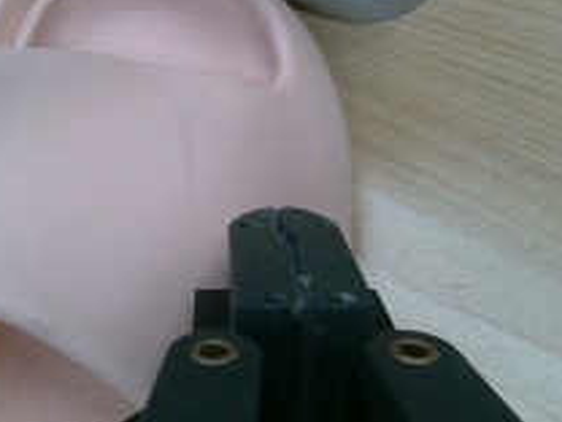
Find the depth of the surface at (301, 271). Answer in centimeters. 8.7 centimeters.
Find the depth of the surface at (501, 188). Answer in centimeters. 16.1 centimeters.
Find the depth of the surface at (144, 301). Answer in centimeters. 9.0 centimeters.
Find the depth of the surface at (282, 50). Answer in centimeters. 15.8 centimeters.
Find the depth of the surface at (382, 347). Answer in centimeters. 7.5 centimeters.
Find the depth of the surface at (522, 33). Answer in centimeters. 17.9 centimeters.
